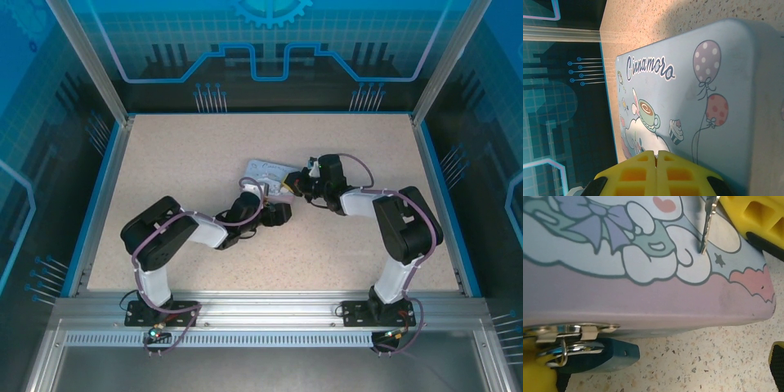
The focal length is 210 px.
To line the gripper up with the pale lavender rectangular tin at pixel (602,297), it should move 0.015 m to the left and 0.048 m up.
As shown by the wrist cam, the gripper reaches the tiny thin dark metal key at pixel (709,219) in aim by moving up.
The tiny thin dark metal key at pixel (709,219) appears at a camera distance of 0.075 m.
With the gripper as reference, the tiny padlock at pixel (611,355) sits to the left.
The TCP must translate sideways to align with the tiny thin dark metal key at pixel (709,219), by 0.014 m to the right.
